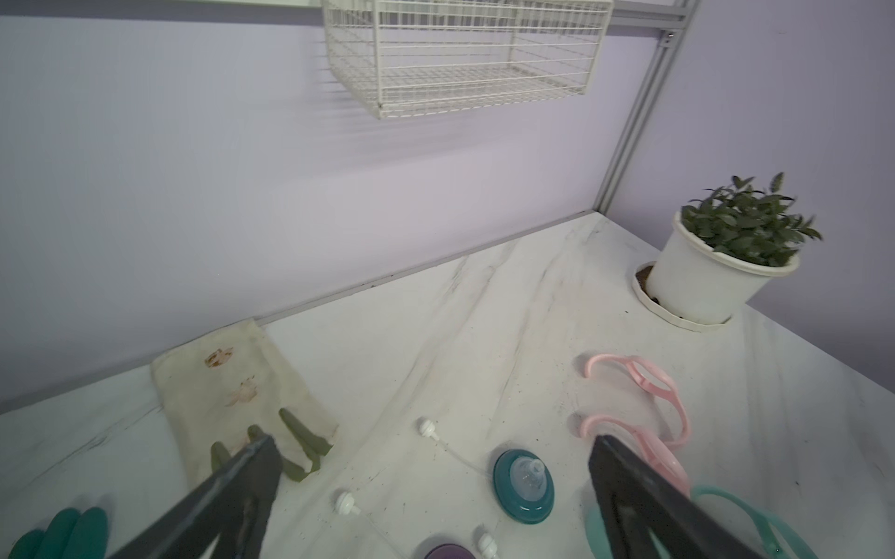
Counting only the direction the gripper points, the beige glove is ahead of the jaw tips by 9.3 inches.
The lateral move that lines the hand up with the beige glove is 10.4 inches to the left.
